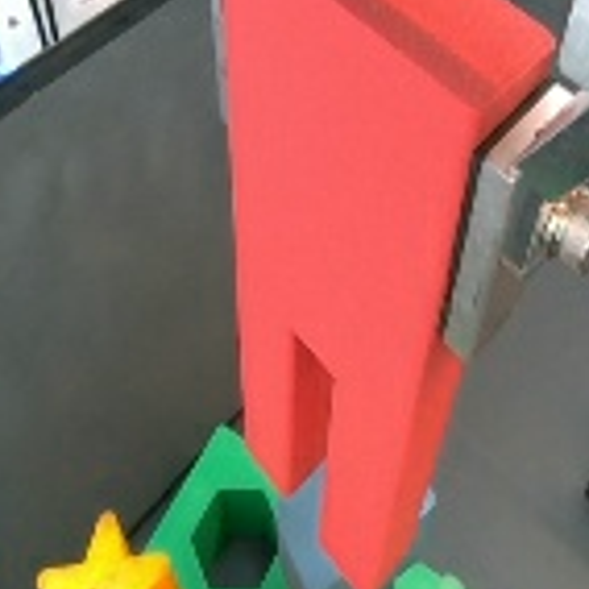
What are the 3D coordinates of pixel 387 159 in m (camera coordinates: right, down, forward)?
(0.018, -0.019, 0.122)

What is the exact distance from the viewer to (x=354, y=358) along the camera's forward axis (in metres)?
0.16

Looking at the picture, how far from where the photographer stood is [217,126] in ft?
1.54

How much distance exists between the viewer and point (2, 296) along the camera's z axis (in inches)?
15.47

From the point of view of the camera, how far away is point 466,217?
0.393ft

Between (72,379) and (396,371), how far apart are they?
1.025 feet

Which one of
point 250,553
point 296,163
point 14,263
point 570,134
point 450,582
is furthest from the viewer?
point 250,553

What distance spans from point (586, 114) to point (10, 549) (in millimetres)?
390

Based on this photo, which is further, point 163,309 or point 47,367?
point 163,309

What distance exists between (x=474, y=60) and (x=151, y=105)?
0.36 meters

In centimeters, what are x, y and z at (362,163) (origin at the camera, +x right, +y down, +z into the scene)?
(1.4, -1.9, 12.8)

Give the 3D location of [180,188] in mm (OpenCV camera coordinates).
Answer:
(-78, -55, 455)

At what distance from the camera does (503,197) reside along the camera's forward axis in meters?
0.11

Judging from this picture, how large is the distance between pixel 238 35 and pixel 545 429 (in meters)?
0.39

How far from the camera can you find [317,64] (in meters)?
0.13

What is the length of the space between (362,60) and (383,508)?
0.324 ft

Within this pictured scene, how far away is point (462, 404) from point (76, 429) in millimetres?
270

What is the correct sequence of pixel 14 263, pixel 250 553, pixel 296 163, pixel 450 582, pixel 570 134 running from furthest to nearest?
pixel 250 553 > pixel 14 263 > pixel 450 582 > pixel 296 163 > pixel 570 134

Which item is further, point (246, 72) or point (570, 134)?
point (246, 72)

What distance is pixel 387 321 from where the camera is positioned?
143 millimetres

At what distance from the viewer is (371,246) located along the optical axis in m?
0.14

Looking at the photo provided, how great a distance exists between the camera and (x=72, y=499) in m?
0.41

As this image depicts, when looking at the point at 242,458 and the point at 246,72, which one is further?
the point at 242,458
